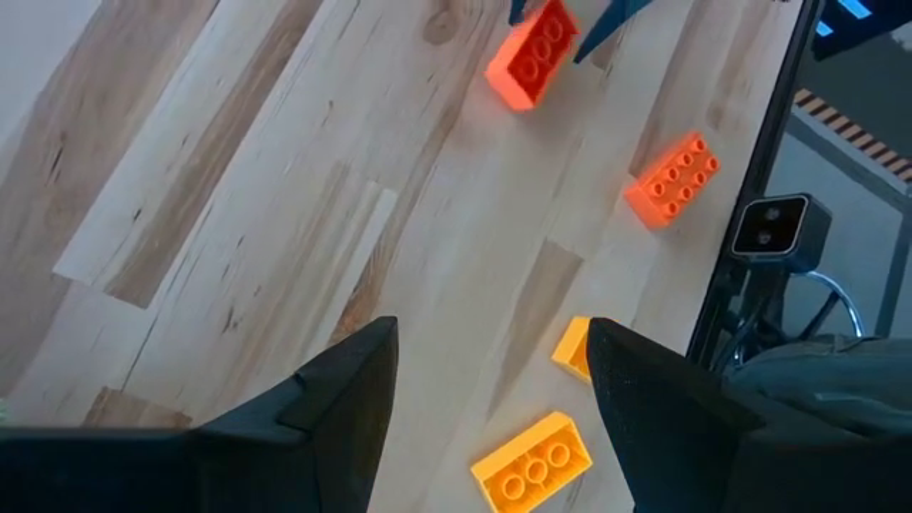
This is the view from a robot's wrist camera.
Estimate from the photo: is the long orange block at pixel [666, 190] within 21 inches of the gripper's fingertips in a straight line?
Answer: yep
In the image, is the yellow-orange block at pixel [543, 458] up or down from the long orange block at pixel [666, 190]?
Answer: down
What lateral direction should the gripper take to retreat from the yellow-orange block at pixel [543, 458]?
Answer: left
